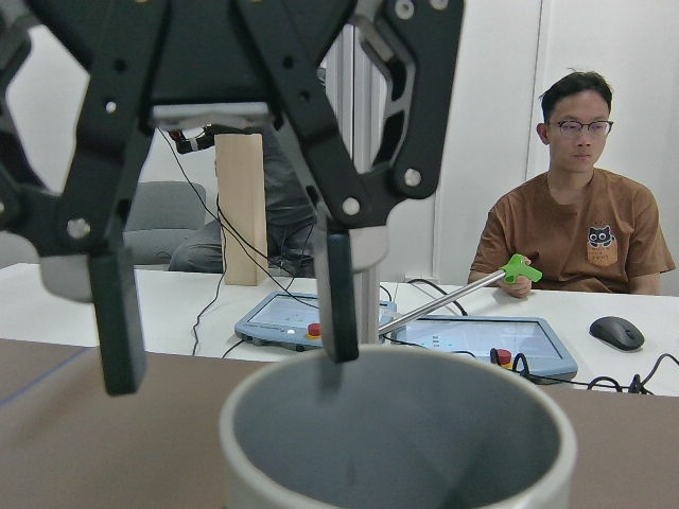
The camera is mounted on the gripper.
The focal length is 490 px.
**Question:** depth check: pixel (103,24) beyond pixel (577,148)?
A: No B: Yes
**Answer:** A: No

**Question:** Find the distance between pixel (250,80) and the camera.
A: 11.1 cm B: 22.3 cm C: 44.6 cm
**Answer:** A: 11.1 cm

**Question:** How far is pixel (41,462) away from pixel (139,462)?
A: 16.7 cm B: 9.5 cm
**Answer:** B: 9.5 cm

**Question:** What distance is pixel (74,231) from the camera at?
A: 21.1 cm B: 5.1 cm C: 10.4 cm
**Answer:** C: 10.4 cm

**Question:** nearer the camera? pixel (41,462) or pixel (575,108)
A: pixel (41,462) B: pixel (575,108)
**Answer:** A: pixel (41,462)

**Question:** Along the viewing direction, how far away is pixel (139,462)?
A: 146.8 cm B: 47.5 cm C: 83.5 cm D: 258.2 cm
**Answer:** B: 47.5 cm

